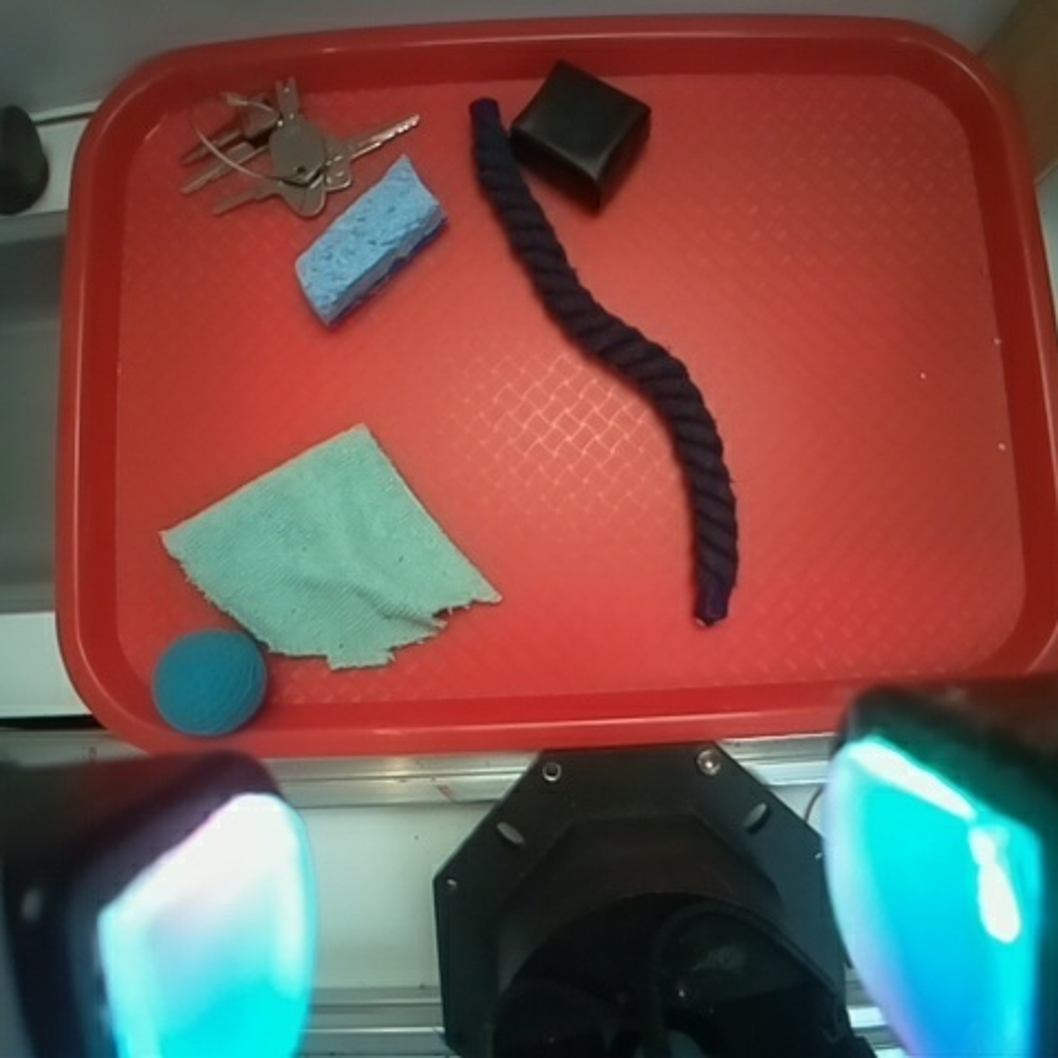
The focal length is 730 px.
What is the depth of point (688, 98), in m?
0.313
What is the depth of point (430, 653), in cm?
29.3
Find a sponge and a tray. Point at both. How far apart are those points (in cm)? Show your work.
Sponge: at (395, 219), depth ≈ 29.5 cm
Tray: at (821, 230), depth ≈ 30.9 cm
Difference in the image plane ≈ 18.0 cm
Depth difference = 30.9 − 29.5 = 1.4 cm
Straight-line distance = √(difference in the image plane² + depth difference²) = √(18.0² + 1.4²) = 18.1 cm
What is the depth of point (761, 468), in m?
0.300
